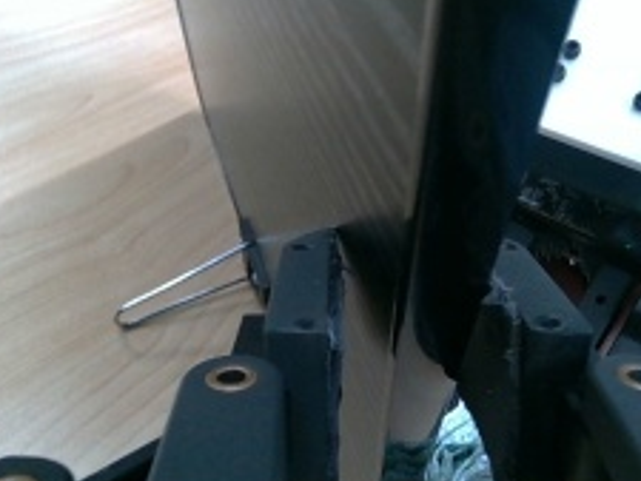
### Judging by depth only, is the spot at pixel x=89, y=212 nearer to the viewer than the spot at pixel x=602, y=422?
No.

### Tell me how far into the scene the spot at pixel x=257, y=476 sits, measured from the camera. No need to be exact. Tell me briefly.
The camera is 6 centimeters from the spot at pixel x=257, y=476.

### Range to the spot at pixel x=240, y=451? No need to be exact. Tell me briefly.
Roughly 6 centimeters.

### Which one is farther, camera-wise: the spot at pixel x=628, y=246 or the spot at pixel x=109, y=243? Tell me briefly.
That would be the spot at pixel x=109, y=243.

